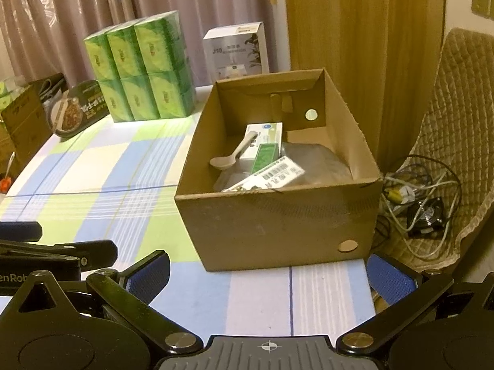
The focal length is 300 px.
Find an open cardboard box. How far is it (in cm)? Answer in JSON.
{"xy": [270, 221], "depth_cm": 31.3}
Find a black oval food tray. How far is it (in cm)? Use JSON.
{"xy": [76, 108], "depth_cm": 72.5}
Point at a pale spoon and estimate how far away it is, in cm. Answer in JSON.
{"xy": [225, 162], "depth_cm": 46.2}
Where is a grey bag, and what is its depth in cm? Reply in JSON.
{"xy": [318, 164], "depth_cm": 41.9}
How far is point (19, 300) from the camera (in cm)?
5.8
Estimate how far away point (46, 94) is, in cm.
131.8
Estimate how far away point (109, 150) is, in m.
0.644
